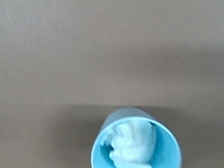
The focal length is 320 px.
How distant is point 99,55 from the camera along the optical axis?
34.2cm

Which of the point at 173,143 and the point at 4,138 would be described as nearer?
the point at 173,143

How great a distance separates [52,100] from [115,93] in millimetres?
70

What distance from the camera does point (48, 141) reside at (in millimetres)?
355

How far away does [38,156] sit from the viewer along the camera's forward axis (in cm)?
35.8

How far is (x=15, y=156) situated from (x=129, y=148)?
0.14 m

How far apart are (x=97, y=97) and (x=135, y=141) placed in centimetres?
6.6

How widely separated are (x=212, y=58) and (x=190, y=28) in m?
0.04

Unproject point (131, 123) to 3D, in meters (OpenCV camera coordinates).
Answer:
(0.019, 0.039, 0.316)

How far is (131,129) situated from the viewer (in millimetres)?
317

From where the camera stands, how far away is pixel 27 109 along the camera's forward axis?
348 millimetres

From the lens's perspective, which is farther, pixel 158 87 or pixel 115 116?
pixel 158 87

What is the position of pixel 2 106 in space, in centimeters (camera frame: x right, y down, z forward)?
(-12.3, 2.6, 34.7)

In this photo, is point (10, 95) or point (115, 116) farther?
point (10, 95)

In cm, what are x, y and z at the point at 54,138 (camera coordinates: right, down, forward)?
(-6.5, 6.2, 35.5)

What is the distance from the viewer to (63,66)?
0.34m

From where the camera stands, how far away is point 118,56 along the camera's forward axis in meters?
0.34

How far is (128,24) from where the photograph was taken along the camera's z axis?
1.107ft

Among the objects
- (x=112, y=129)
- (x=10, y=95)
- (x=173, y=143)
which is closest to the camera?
(x=173, y=143)

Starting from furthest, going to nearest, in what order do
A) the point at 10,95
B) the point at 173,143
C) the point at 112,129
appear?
the point at 10,95
the point at 112,129
the point at 173,143

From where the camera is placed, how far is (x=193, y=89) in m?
0.35

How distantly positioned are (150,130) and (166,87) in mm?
55

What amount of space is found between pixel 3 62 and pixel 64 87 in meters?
0.07
